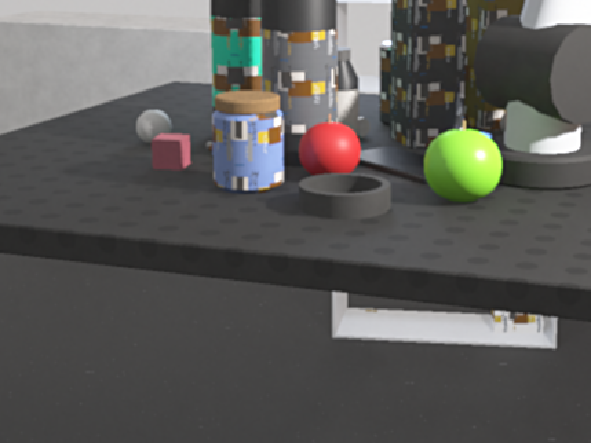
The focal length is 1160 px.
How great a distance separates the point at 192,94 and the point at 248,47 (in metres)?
0.392

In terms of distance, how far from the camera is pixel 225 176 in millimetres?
1213

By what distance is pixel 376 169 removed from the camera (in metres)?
1.310

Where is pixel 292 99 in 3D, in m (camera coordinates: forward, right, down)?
(1.312, -0.003, -0.138)

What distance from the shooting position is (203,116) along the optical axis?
163.9 cm

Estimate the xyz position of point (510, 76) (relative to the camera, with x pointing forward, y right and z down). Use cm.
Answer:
(121.9, 22.9, -15.6)

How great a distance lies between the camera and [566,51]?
1.176m

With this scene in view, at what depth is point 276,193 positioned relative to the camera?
1.217 meters

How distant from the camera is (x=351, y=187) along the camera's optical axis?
1.194 meters

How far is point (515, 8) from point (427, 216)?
491mm

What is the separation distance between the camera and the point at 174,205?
117.4 centimetres

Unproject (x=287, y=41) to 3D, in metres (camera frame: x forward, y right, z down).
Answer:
(1.295, -0.009, -0.202)

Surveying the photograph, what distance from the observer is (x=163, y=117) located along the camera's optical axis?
4.733 feet

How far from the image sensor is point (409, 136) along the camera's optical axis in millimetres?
1418
